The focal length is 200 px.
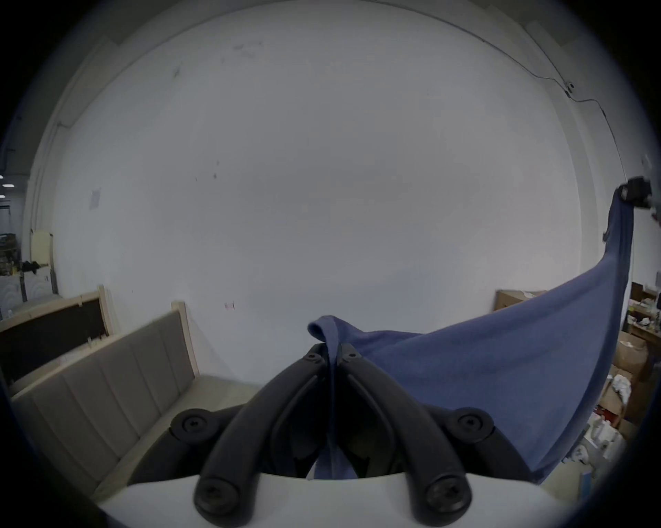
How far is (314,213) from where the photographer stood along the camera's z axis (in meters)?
0.714

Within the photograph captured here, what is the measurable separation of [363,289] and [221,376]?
32.71 inches

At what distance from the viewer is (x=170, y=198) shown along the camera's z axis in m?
0.696

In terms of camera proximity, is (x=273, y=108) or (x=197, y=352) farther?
(x=197, y=352)

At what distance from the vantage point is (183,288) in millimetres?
746

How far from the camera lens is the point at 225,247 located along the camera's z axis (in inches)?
28.63

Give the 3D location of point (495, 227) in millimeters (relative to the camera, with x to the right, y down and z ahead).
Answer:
(793, -181, 713)

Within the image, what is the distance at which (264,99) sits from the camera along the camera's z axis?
2.119 feet

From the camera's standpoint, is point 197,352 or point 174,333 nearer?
point 174,333

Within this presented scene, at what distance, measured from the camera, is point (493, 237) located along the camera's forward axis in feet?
2.358

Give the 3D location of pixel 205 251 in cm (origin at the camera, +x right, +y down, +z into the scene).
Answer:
(-53.8, -5.9, 72.8)

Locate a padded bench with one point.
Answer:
(99, 375)

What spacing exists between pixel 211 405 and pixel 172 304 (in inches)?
19.20

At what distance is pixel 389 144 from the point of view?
67.9cm

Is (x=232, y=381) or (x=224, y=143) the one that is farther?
(x=232, y=381)

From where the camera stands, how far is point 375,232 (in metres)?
0.722

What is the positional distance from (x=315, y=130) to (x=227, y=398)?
1.198 m

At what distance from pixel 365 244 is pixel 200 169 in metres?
0.796
